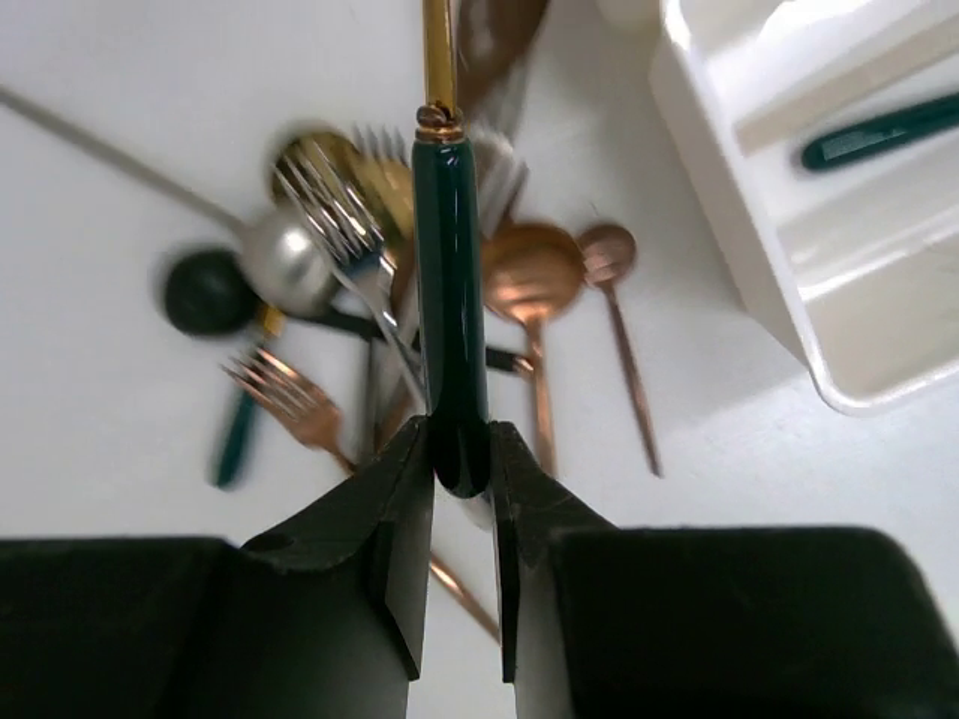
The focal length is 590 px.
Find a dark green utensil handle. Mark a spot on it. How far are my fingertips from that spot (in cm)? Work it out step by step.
Where the fingertips would meet: pixel (460, 431), depth ≈ 14.9 cm
Dark green utensil handle: pixel (444, 176), depth ≈ 11.2 cm
Forward = object depth - fingertip depth = 11.2 - 14.9 = -3.7 cm
Right of the fingertips ≈ -0.2 cm
Down from the fingertips ≈ -5.3 cm
Straight-line distance = √(forward² + right² + down²) = √((-3.7)² + (-0.2)² + (-5.3)²) = 6.5 cm
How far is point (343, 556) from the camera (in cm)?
6.4
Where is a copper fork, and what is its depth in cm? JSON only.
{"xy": [280, 390], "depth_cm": 28.9}
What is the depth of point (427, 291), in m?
0.122
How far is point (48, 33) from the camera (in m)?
0.267
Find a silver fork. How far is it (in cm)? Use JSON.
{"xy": [348, 232], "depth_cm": 25.8}
